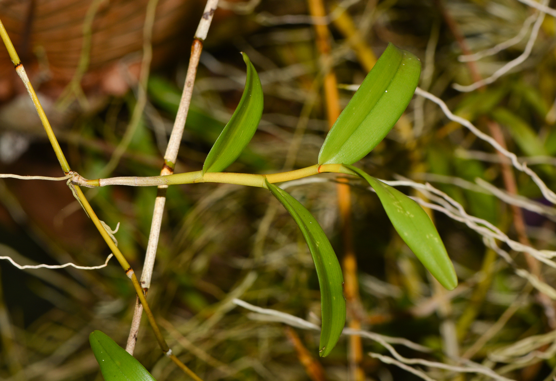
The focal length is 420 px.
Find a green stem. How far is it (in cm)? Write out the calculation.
Location: (215, 177)
Edge pixels: (74, 181), (352, 172)
Apparent size = √((352 - 74)² + (181 - 172)²) = 278 px
Actual size ≈ 8.5 cm
Depth = focal length × actual size / apparent size = 420 × 8.5 / 278 = 12.8 cm
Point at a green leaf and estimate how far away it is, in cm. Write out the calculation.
Location: (323, 269)
Edge pixels: (276, 186), (333, 347)
Apparent size = √((333 - 276)² + (347 - 186)²) = 171 px
Actual size ≈ 5.2 cm
Depth = focal length × actual size / apparent size = 420 × 5.2 / 171 = 12.8 cm
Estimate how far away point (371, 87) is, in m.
0.136
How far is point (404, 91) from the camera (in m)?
0.135
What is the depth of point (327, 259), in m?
0.127
